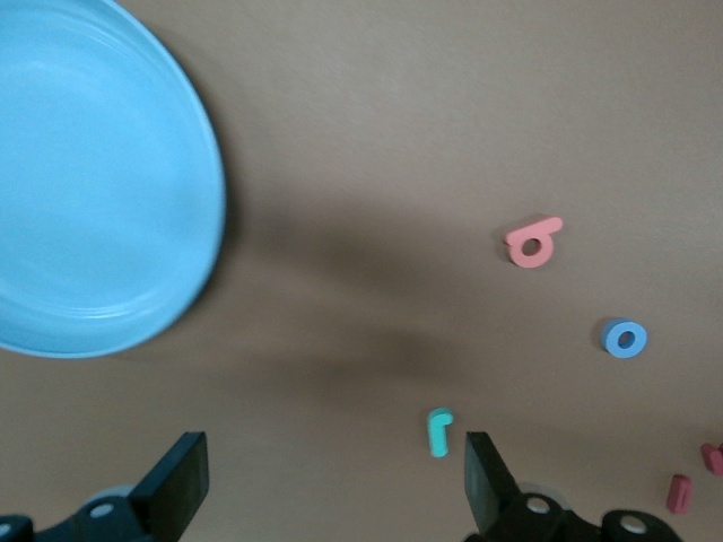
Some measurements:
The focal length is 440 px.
| camera proximity the point at x=173, y=517 vs the point at x=42, y=260 | the point at x=173, y=517 |
| Euclidean distance the point at x=603, y=22 to the point at x=173, y=517 | 28.6 cm |
| sensor-to-point at x=354, y=124 distance | 23.7 cm |
| the point at x=603, y=22 depth (from camera) | 22.4 cm |
| depth reading for the point at x=563, y=59 | 22.9 cm |
| the point at x=359, y=290 depth | 26.3 cm |
